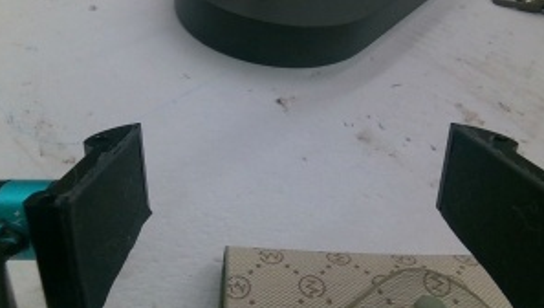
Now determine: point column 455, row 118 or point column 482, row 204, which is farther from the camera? point column 455, row 118
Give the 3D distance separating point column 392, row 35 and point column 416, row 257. about 21 centimetres
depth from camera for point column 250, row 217 about 18 centimetres
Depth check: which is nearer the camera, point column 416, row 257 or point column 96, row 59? point column 416, row 257
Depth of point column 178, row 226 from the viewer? about 17 centimetres
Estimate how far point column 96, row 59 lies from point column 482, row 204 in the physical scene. about 23 centimetres
